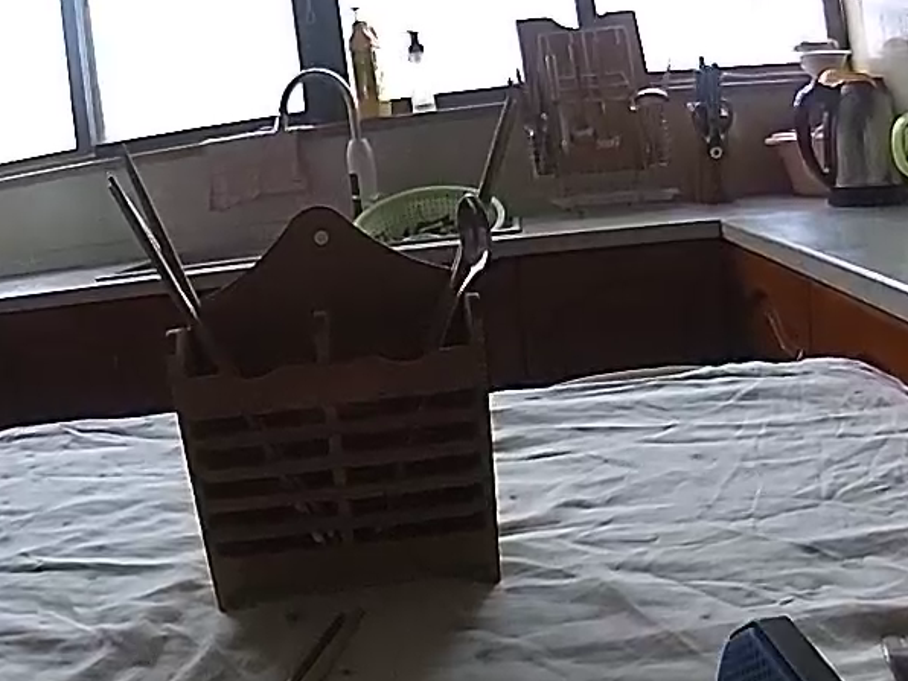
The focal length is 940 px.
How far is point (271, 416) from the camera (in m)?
0.435
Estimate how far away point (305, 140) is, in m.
2.129
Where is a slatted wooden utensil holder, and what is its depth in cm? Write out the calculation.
Position in the image: (335, 473)
Endpoints: (312, 211), (349, 587)
Size in pixels = √((349 - 312)² + (587 - 211)²) = 378 px
True size ≈ 19.2 cm
Distance from the camera = focal length × true size / size in pixels = 940 × 19.2 / 378 = 47.7 cm
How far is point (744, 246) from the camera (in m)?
1.325
